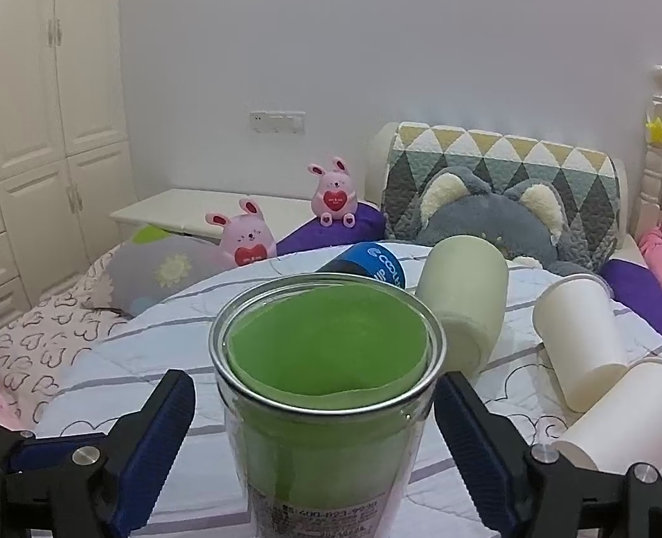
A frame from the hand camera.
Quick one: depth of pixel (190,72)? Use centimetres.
141.9
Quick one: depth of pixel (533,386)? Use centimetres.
25.4
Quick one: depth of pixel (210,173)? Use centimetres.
160.3
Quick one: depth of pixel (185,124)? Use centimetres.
154.5
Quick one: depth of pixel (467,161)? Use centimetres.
97.5
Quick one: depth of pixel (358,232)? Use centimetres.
94.0
